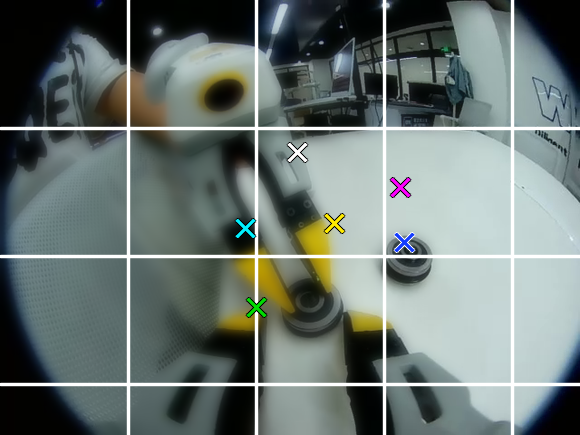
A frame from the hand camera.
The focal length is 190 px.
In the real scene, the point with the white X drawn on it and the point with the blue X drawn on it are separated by 11.0 cm, point to point.
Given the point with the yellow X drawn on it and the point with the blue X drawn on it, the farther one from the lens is the point with the yellow X drawn on it.
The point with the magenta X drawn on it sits 24.9 cm from the camera.
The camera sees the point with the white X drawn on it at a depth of 12.3 cm.
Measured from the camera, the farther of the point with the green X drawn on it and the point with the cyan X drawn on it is the point with the green X drawn on it.
